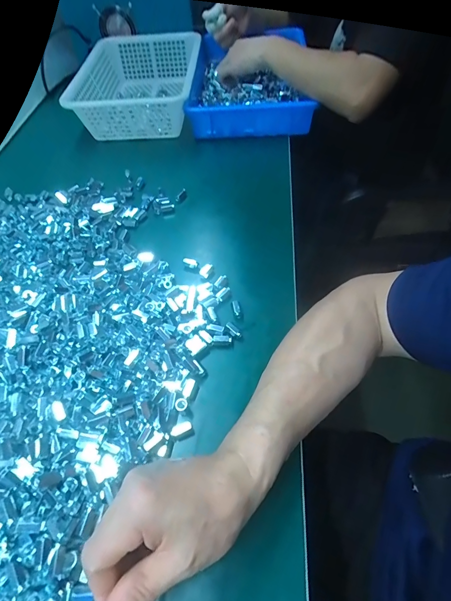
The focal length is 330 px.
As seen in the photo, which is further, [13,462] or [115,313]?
[115,313]

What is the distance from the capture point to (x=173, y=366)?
0.362m

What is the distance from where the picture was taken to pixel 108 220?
1.691ft

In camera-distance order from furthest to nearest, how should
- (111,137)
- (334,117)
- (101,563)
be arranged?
(111,137), (334,117), (101,563)

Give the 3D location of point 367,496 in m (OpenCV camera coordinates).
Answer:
(0.180, 0.248, 0.420)

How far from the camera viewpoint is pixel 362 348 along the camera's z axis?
12.80 inches

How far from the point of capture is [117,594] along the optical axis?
20.6 centimetres

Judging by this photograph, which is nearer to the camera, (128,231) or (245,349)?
(245,349)

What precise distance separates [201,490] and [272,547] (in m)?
0.111

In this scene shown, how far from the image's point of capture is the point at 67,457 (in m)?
0.303

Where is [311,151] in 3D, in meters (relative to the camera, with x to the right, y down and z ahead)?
(0.171, -0.295, 0.658)

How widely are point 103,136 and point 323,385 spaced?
2.014 ft

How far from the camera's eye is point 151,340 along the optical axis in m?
0.373

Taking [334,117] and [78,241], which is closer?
[78,241]

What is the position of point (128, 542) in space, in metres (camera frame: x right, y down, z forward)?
(-0.061, 0.152, 0.208)

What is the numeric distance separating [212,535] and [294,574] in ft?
0.354

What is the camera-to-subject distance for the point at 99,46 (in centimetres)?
68.6

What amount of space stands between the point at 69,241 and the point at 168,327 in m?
0.227

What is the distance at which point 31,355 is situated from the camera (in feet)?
1.084

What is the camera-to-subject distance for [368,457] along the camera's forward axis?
437 millimetres

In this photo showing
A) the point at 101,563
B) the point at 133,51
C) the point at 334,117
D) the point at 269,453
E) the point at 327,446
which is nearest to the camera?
the point at 101,563

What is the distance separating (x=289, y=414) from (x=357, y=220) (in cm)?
73.7

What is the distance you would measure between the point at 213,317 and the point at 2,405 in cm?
22.8
